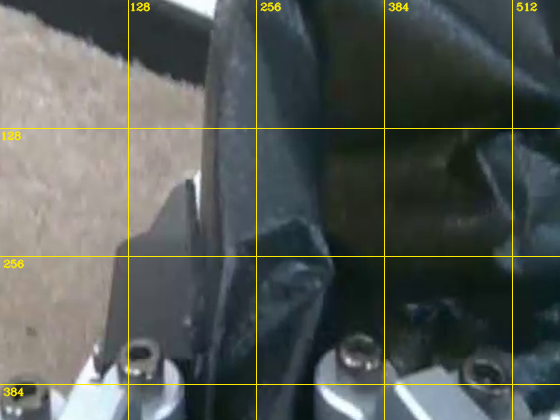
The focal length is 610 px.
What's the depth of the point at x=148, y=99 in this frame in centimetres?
49.3 cm
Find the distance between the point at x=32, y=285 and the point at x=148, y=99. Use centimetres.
15.9 cm
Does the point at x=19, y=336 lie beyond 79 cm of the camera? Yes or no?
No
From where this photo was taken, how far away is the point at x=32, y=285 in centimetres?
39.3 cm
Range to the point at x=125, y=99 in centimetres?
48.4 cm
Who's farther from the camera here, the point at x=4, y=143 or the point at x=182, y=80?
The point at x=182, y=80
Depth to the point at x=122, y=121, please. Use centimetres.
47.5 cm
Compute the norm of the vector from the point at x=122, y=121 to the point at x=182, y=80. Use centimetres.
6.4 cm
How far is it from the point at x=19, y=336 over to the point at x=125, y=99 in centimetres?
17.4 cm
